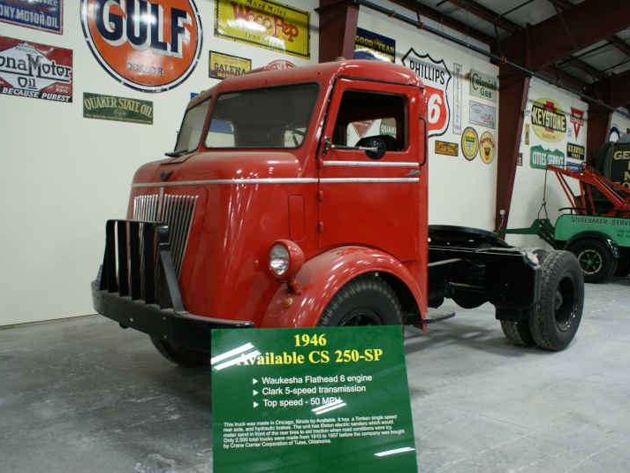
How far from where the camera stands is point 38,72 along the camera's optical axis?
17.4 ft

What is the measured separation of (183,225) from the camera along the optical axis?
3.07 meters

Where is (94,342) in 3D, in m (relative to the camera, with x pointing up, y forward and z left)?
(-0.92, 4.79, 1.91)

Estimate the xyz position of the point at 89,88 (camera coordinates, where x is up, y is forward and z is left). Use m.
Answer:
(1.51, 5.64, 2.30)

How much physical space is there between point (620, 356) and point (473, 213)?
21.2 ft

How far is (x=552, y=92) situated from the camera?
523 inches

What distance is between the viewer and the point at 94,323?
553 centimetres

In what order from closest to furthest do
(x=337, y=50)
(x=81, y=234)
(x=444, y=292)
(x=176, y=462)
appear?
(x=176, y=462) < (x=444, y=292) < (x=81, y=234) < (x=337, y=50)

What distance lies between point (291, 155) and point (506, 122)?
9.28 meters

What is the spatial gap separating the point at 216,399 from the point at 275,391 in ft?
0.61

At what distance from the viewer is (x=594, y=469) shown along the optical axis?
2.56m

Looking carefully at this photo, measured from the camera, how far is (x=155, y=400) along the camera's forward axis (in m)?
3.47

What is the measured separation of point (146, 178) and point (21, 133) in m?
2.51

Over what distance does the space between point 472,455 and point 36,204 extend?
4.59 metres

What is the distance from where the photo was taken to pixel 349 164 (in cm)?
325

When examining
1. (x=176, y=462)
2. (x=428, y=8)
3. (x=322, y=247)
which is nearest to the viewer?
(x=176, y=462)

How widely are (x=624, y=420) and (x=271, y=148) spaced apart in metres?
2.56

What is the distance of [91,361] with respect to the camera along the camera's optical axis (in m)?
4.27

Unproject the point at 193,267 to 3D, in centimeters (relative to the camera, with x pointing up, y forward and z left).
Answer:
(-17, 296, 65)

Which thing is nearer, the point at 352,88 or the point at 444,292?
the point at 352,88

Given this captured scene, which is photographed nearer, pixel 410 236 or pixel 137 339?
pixel 410 236

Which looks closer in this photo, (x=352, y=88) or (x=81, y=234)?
(x=352, y=88)

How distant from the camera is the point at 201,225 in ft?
9.67
